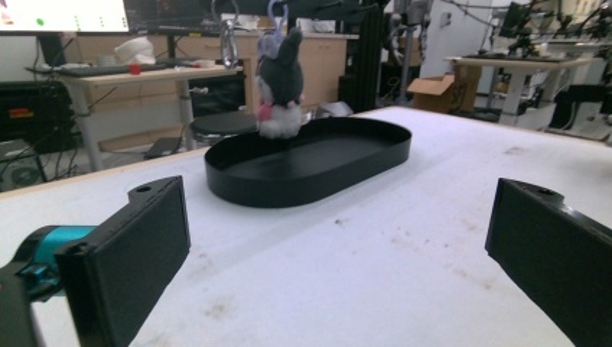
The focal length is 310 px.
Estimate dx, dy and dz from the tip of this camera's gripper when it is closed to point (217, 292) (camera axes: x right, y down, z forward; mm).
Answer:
(-65, 67, 82)

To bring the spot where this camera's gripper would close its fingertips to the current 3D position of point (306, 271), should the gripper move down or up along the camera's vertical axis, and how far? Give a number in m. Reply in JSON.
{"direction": "down", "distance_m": 0.060}

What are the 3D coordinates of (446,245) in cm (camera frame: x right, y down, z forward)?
(11.1, 5.6, 24.6)

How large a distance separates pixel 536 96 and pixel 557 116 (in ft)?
1.814

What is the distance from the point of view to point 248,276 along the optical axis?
0.209 meters

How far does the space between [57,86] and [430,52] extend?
12.615 feet

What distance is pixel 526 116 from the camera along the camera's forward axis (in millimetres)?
1921

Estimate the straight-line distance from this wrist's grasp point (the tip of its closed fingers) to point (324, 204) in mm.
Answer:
190

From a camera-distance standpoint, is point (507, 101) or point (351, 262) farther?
point (507, 101)

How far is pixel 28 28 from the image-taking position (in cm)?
122.3

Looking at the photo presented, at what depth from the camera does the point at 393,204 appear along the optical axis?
30.5 centimetres

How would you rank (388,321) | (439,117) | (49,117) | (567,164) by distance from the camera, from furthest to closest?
1. (49,117)
2. (439,117)
3. (567,164)
4. (388,321)

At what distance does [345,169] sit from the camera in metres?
0.322

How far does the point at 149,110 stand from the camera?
1750 millimetres

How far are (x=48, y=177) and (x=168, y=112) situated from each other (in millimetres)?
736

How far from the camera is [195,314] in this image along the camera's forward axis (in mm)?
180

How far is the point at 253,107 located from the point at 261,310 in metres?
2.888

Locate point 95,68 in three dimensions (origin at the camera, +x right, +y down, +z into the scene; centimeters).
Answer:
(-88.4, -44.0, 130.6)

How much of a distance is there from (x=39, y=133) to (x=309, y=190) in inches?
102.14

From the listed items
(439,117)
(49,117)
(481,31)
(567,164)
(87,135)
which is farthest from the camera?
(481,31)

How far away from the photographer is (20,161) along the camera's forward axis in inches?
49.20

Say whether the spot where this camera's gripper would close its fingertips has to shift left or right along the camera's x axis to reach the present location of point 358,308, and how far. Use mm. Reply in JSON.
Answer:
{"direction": "right", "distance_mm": 22}

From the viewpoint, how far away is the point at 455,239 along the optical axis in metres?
0.253

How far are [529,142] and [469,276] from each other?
0.405 metres

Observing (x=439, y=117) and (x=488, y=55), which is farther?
(x=488, y=55)

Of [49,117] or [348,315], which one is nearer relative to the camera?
[348,315]

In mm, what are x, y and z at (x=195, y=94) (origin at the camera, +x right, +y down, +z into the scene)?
(-943, -670, 2666)
